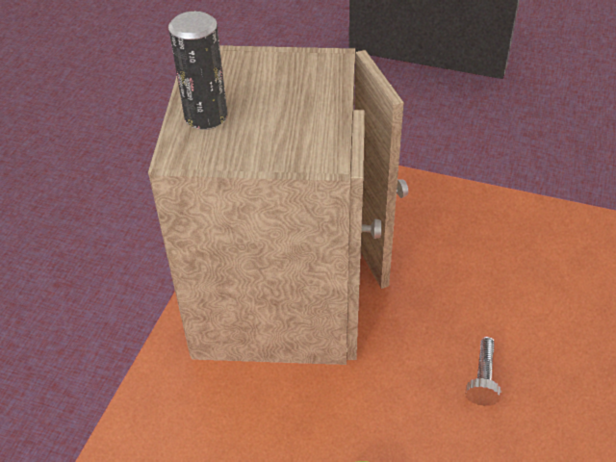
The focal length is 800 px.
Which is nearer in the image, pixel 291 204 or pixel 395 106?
pixel 291 204

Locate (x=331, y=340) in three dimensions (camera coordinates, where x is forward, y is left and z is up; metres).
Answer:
(1.118, -0.033, -0.154)

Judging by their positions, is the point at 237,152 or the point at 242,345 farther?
the point at 242,345

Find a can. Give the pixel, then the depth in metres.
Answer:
(198, 69), 0.896 metres

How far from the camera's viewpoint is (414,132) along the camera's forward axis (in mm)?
2916

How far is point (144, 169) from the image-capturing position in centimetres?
280.5

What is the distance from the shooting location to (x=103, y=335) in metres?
2.314

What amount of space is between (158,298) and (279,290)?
4.676ft

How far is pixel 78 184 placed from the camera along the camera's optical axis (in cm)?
276.1

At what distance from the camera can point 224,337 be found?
1.128 meters

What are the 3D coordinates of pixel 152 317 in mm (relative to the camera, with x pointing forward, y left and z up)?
(2356, 457, -254)

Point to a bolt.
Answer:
(482,384)

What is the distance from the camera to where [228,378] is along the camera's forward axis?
3.767 feet

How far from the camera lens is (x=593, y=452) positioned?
41.44 inches

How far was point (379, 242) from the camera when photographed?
119.5cm

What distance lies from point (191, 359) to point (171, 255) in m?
0.229

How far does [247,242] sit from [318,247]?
0.284 ft

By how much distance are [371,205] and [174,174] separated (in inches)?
14.67

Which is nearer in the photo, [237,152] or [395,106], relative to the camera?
[237,152]
